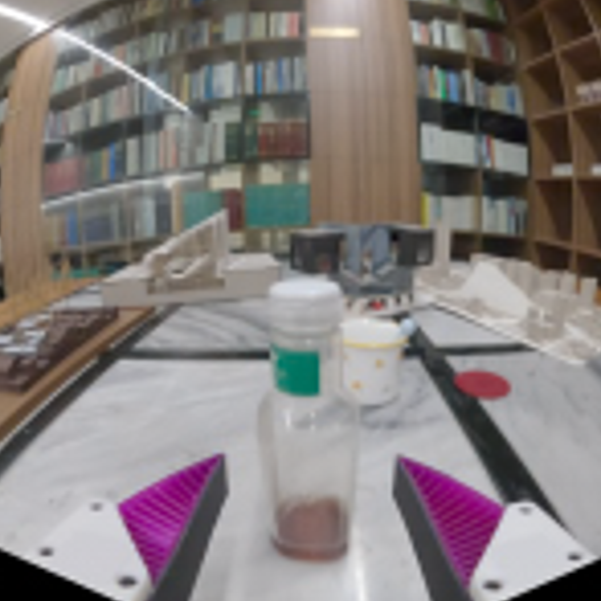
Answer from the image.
distance camera the spot at pixel 427,132
Answer:
2.20 m.
Out of the spot at pixel 504,361 and the spot at pixel 496,71, which is closer in?
Answer:
The spot at pixel 504,361.
Please estimate how far the spot at pixel 496,71 lies from the spot at pixel 427,132.
Answer:
1.05 m.
Give me the depth of the spot at pixel 71,190.
Answer:
2.41 m.
Find the distance between the spot at pixel 386,496 and the camera.
Answer:
0.29 m.
Assess if the spot at pixel 18,423 is at a larger distance from the camera than the spot at pixel 419,157. True or false?
Answer:
False.
How much is the distance from the spot at pixel 504,361 to the spot at pixel 386,496?
Answer:
0.39 m.
